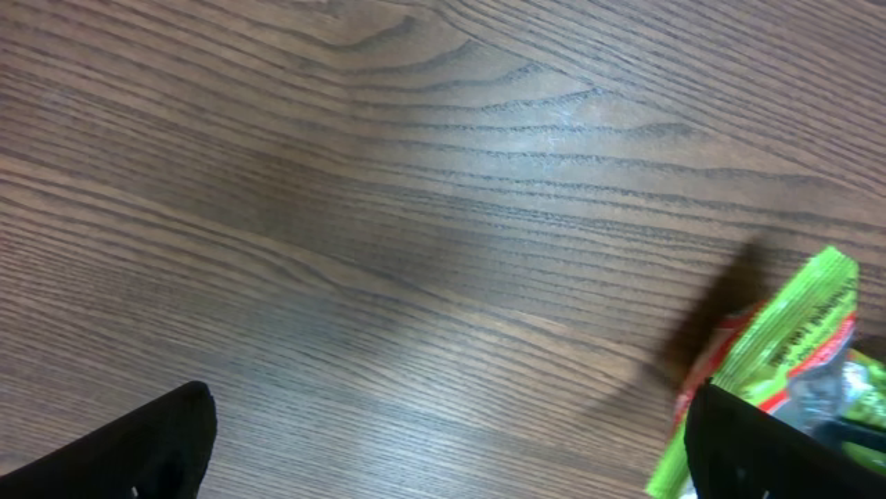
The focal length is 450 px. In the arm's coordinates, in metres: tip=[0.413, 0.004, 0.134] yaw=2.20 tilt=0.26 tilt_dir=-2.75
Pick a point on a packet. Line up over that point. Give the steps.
Packet: pixel (780, 359)
Where the gripper would land: (426, 260)
Error right in the image ≈ 0.154 m
Error up in the image ≈ -0.033 m
Image right, in the arm's axes = (cos(yaw), sin(yaw)) = (cos(2.20), sin(2.20)) = (-0.589, 0.808)
Image up, in the arm's axes = (-sin(yaw), cos(yaw)) = (-0.808, -0.589)
Move = error right * image right + error up * image up = 0.154 * (-0.589, 0.808) + (-0.033) * (-0.808, -0.589) = (-0.064, 0.144) m
Goal = tip + move = (0.413, 0.004) + (-0.064, 0.144) = (0.349, 0.148) m
Length of the move = sqrt((-0.064)^2 + 0.144^2) = 0.158 m
Lined up already (within 0.02 m)? 0.158 >= 0.02, so no
